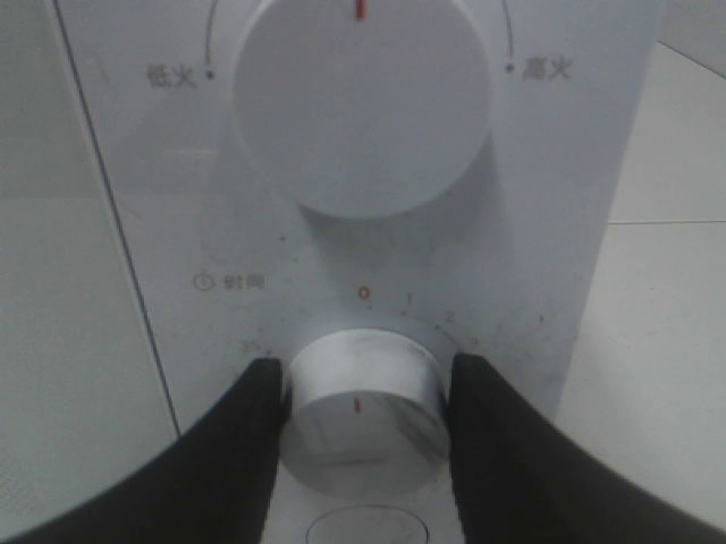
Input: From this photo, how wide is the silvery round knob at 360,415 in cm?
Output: 3.1
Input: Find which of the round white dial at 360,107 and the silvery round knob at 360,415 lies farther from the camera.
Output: silvery round knob
